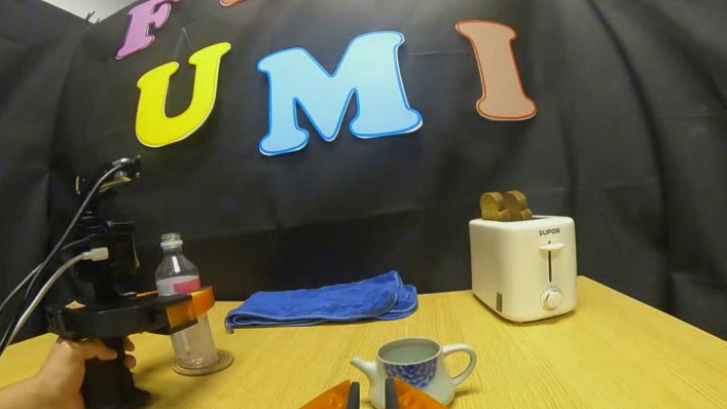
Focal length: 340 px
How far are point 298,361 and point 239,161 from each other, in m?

0.505

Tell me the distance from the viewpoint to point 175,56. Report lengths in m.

0.744

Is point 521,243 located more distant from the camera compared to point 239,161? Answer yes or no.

no

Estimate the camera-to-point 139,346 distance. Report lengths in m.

0.418

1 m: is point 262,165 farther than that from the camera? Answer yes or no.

no

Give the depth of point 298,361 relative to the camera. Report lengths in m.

0.370

